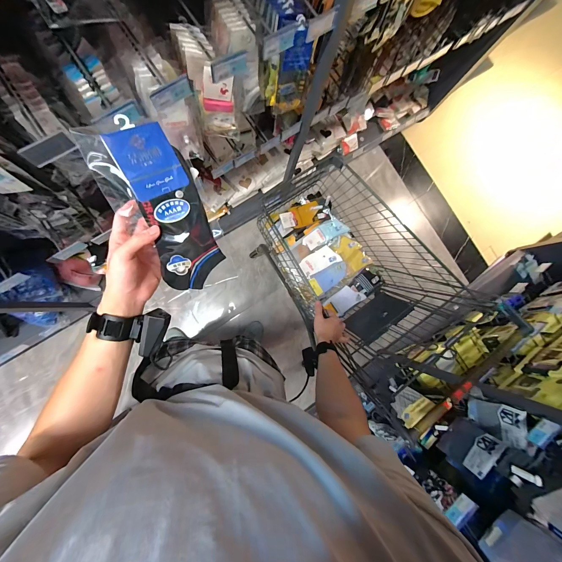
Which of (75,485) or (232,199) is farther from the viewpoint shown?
(232,199)

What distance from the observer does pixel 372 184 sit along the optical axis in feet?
5.47

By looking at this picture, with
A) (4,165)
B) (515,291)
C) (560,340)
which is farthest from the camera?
(515,291)

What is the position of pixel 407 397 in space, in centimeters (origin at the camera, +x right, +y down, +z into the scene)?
(52.3, 48.3, 106.5)

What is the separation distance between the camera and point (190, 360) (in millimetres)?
519

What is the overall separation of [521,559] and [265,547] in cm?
66.2

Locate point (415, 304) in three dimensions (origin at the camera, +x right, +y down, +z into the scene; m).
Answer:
(0.487, 0.087, 0.931)

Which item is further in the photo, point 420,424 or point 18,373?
point 18,373

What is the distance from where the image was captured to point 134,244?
347 mm

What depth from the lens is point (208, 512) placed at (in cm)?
20.1

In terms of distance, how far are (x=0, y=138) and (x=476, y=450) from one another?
1.40 metres

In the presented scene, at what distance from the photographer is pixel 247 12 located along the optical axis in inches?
22.96

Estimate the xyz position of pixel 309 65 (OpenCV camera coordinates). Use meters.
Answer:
(0.079, -0.587, 0.699)

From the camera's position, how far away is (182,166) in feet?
1.19

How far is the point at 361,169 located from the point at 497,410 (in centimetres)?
142.9

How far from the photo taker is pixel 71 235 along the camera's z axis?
95.3 centimetres

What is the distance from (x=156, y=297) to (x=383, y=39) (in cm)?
141.7

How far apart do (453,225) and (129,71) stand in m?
1.79

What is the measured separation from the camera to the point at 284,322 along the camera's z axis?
1490 mm

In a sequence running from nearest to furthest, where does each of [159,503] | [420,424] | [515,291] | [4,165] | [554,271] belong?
[159,503], [4,165], [420,424], [515,291], [554,271]

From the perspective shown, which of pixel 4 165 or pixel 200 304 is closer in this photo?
pixel 4 165

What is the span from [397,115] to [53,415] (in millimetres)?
1950

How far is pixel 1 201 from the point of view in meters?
0.64
